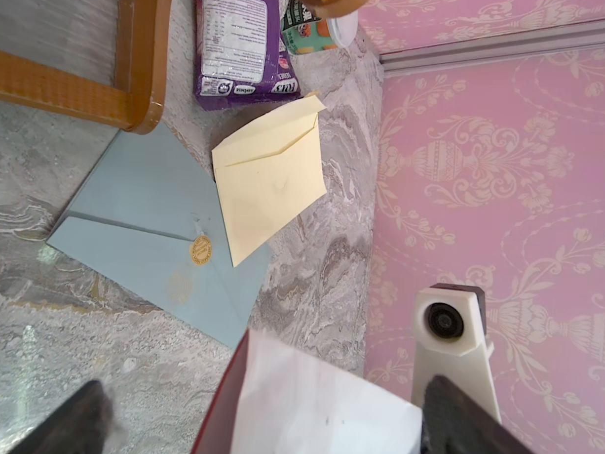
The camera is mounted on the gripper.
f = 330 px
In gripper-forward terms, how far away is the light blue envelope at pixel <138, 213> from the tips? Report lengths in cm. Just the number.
15.1

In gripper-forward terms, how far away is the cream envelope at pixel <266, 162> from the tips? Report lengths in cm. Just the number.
28.8

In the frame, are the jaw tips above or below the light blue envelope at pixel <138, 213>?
below

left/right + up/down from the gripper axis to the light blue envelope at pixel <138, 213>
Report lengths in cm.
left 9.4, down 2.6

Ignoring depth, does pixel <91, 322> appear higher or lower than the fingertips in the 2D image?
higher

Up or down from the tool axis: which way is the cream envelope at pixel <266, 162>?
down

